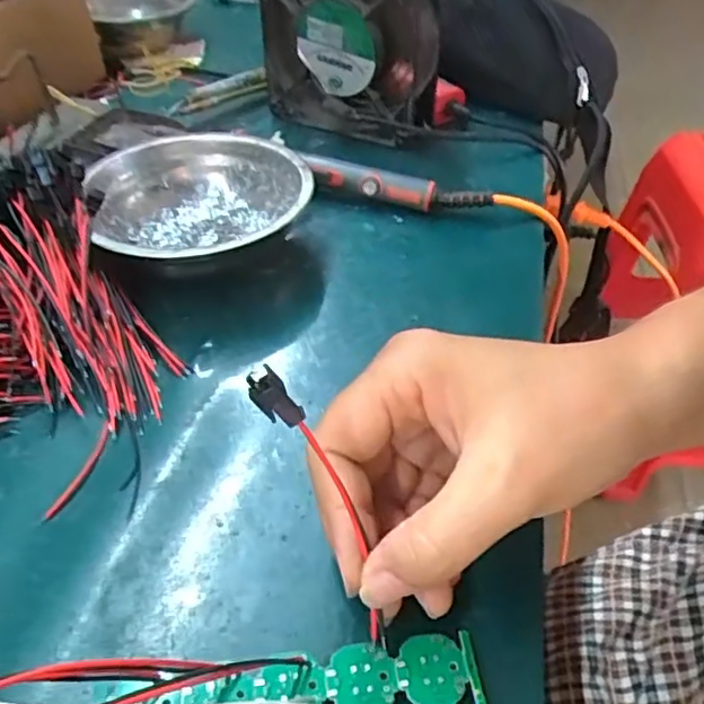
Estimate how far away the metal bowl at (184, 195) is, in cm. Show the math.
Endpoints: (93, 216), (313, 185)
Real size ≈ 12.6 cm
Size in pixels = √((313 - 93)² + (216 - 185)²) = 222 px
Focal length ≈ 680 px
Depth = focal length × real size / size in pixels = 680 × 12.6 / 222 = 38.6 cm
